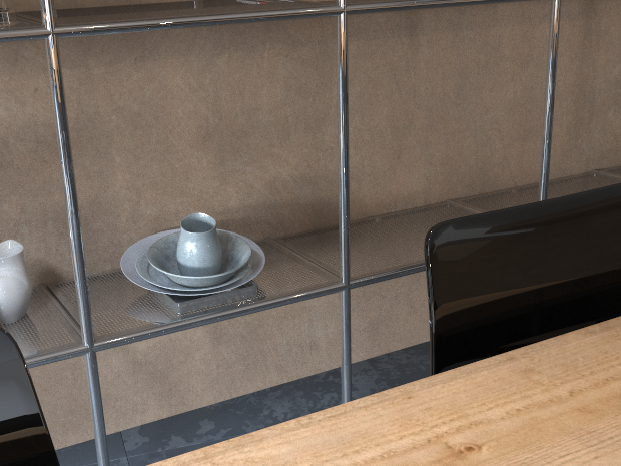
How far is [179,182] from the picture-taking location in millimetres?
2059

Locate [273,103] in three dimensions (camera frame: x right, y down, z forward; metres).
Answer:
(-0.09, -0.31, 2.13)

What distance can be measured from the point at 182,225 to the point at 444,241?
0.95 metres

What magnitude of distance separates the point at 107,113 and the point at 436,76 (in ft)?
2.91

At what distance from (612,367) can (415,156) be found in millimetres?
1550

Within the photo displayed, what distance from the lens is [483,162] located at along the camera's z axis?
251cm

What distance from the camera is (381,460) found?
726 millimetres

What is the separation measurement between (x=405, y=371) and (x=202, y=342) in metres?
0.58

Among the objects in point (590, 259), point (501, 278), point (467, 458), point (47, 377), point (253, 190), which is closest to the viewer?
point (467, 458)

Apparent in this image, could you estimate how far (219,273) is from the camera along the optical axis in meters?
1.89

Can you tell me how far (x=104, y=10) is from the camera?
1.75 meters

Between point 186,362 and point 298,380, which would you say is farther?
point 298,380

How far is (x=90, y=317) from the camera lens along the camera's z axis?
1631mm

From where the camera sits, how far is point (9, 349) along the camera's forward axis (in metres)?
0.77

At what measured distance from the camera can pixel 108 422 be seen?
6.99 ft

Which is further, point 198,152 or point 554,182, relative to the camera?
point 554,182

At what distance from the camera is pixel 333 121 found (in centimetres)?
222

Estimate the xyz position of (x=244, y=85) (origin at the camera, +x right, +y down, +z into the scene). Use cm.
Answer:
(-15, -34, 208)

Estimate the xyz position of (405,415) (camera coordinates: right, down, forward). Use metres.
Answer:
(0.08, 0.16, 0.79)

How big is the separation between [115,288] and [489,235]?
1.09 metres

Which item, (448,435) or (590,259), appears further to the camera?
(590,259)

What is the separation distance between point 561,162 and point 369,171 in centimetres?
69

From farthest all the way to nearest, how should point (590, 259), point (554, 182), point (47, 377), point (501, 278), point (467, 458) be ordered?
point (554, 182) > point (47, 377) > point (590, 259) > point (501, 278) > point (467, 458)
